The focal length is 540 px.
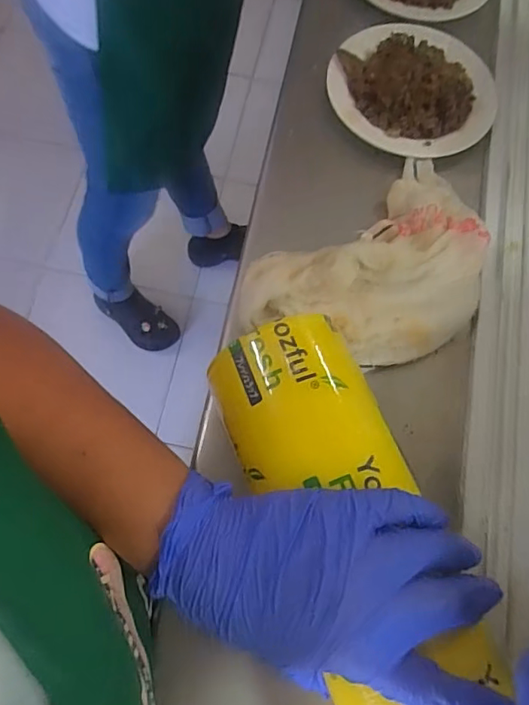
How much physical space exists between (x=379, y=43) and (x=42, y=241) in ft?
5.26

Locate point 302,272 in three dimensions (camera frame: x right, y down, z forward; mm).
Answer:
(27, -56, 397)

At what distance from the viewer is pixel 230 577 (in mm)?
248

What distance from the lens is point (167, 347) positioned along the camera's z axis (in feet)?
4.39

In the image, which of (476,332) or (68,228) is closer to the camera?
(476,332)

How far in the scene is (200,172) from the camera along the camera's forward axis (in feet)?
3.84

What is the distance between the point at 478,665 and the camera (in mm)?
242

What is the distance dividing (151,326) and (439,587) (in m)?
1.14

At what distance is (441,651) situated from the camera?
237 millimetres

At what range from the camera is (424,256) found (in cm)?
41.5

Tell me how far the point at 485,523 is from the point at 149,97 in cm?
72.9

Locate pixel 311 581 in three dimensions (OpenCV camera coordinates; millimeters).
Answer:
(22, 105, 242)

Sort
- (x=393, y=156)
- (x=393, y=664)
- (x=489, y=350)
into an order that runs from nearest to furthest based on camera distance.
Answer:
(x=393, y=664), (x=489, y=350), (x=393, y=156)

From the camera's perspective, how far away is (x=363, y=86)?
0.49 m

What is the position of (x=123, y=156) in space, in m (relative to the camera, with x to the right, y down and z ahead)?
(-0.247, -0.336, 0.972)

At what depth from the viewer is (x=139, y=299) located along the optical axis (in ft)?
4.33

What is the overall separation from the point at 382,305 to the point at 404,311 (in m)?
0.02

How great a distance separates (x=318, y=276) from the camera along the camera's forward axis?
1.307 ft

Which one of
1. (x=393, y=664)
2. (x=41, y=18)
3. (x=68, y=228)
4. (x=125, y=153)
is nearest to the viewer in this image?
(x=393, y=664)

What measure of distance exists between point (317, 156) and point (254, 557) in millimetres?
362

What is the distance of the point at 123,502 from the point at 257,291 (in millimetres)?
185

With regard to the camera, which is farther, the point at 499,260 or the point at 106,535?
the point at 499,260

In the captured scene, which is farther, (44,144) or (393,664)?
(44,144)
